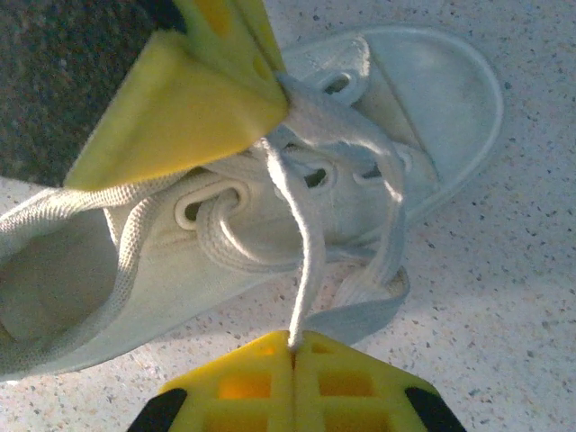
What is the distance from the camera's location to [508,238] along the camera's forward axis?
187 millimetres

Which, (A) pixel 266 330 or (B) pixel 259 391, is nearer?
(B) pixel 259 391

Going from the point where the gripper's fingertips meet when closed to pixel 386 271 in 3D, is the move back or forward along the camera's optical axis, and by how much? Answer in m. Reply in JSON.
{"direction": "forward", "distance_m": 0.046}

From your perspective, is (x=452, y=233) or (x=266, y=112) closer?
(x=266, y=112)

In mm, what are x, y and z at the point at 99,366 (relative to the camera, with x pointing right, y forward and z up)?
(-102, 188, -79)

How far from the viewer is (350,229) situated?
13.9cm

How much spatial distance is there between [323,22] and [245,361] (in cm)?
18.3

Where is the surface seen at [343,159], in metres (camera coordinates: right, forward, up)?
(0.019, 0.126, 0.021)

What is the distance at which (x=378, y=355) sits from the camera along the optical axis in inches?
7.35

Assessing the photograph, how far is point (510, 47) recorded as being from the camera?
18.9 cm

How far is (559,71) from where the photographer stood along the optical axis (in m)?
0.19

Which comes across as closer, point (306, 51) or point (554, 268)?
point (306, 51)

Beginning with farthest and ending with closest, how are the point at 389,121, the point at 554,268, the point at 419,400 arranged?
the point at 554,268 > the point at 389,121 > the point at 419,400

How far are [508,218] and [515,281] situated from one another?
3.4 cm

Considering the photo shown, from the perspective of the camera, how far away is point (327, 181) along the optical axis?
0.425 ft

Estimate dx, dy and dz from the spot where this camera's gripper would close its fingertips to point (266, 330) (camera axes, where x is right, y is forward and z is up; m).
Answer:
(-0.013, 0.094, -0.025)

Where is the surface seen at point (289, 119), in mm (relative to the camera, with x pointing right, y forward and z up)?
(0, 71, 20)

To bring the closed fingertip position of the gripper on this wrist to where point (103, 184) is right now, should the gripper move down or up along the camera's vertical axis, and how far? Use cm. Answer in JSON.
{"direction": "up", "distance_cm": 4.0}

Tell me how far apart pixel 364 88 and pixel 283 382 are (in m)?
0.11

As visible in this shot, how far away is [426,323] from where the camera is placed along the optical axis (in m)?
0.19

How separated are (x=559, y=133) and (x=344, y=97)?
13.7 centimetres

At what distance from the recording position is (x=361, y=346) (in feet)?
0.61

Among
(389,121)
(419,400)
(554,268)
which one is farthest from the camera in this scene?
(554,268)

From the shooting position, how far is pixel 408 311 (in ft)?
0.61

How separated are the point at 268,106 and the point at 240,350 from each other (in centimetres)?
5.3

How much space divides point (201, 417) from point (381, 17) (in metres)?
0.21

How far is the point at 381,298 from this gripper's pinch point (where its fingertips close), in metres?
0.06
